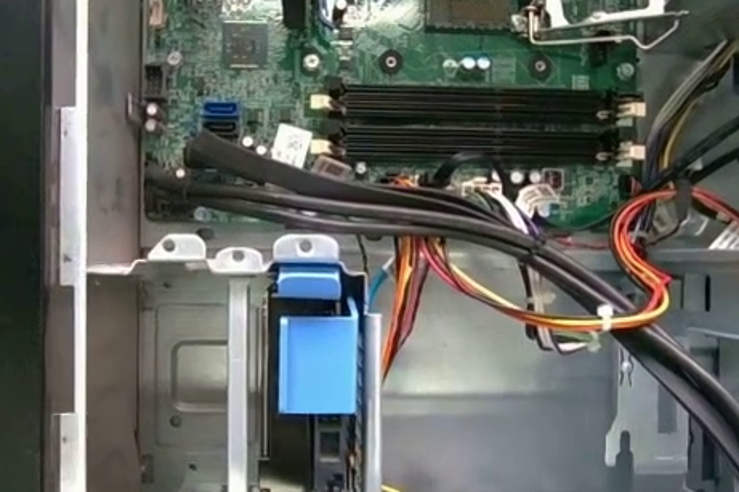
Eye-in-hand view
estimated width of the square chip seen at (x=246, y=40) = 2 centimeters
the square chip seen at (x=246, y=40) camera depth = 31 centimeters
